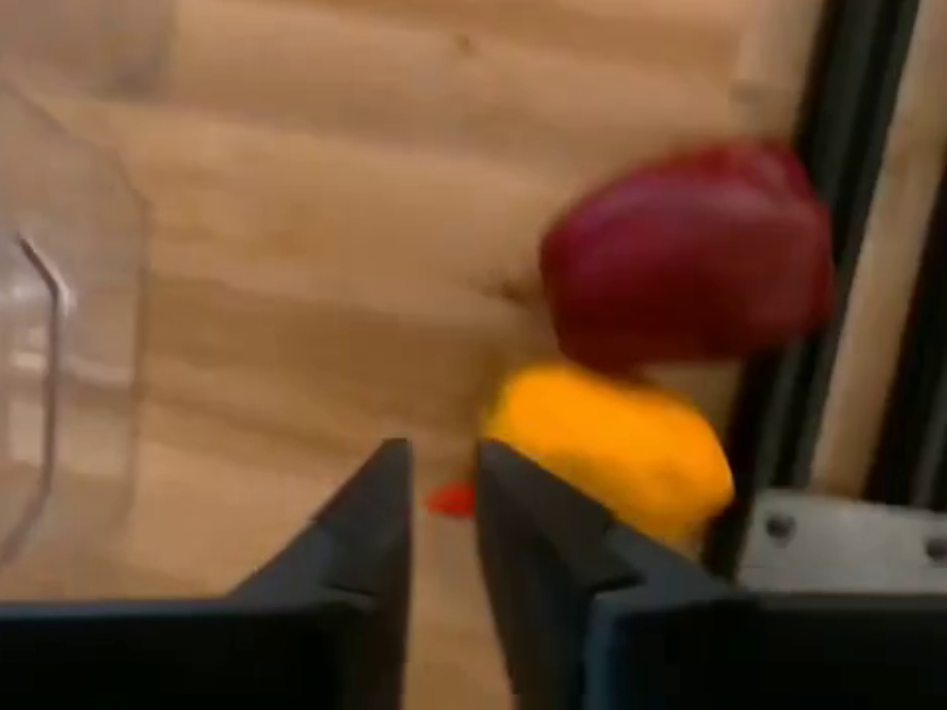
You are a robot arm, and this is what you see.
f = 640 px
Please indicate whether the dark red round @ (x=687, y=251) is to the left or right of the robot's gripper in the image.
right
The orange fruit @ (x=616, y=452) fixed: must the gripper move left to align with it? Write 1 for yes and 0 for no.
0
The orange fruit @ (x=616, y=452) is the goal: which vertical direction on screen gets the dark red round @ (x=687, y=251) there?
down
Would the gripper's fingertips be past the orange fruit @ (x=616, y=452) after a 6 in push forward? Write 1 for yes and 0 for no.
1
